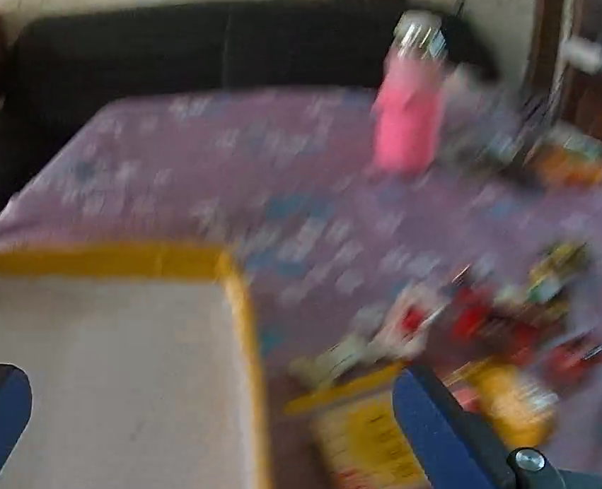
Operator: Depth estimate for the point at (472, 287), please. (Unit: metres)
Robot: The camera is 0.356 m from the point at (472, 287).
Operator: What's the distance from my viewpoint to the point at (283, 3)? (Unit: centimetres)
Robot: Maybe 135.4 cm.
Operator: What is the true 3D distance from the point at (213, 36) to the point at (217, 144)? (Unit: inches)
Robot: I get 39.4 in.
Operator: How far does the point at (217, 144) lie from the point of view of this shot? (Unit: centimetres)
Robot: 56.1 cm, roughly.
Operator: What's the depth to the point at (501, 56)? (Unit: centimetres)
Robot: Its depth is about 165.6 cm.
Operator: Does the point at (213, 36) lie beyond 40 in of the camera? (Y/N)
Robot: Y
